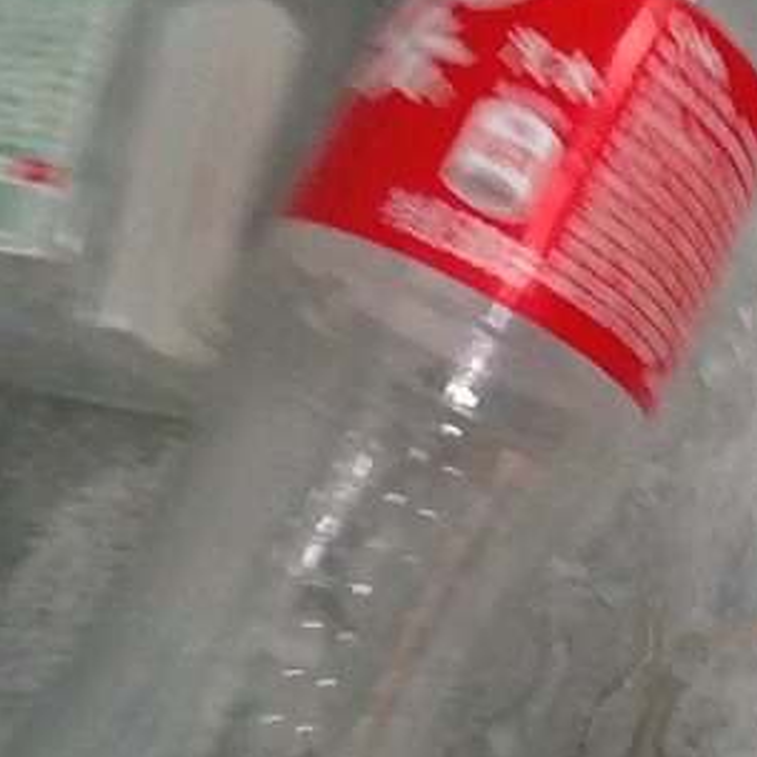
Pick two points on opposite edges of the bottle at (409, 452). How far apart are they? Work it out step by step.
Real size: about 7.1 cm
Endpoints: (226, 359), (564, 532)
Apparent size = sqrt((564 - 226)^2 + (532 - 359)^2) = 380 px
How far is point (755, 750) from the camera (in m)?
0.161
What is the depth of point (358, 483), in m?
0.179
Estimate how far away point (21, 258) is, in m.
0.136
